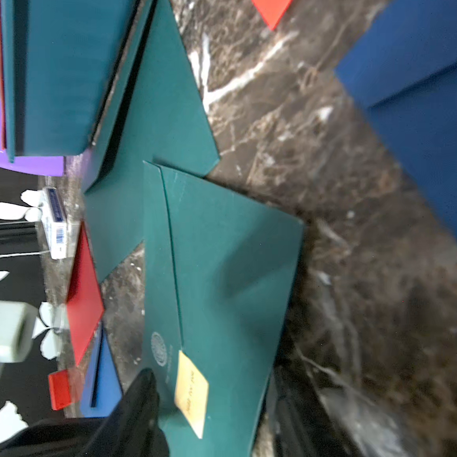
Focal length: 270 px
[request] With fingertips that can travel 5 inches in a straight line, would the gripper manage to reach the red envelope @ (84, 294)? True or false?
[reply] false
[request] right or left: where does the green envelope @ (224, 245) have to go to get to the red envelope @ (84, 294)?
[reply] left
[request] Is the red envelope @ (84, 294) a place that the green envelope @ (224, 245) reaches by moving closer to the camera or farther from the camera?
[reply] farther
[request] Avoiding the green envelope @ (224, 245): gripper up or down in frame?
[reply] down
